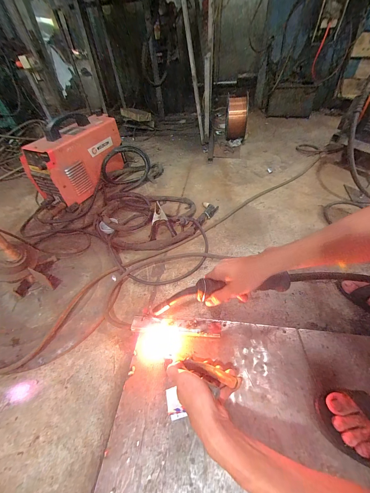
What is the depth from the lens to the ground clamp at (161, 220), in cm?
74.0
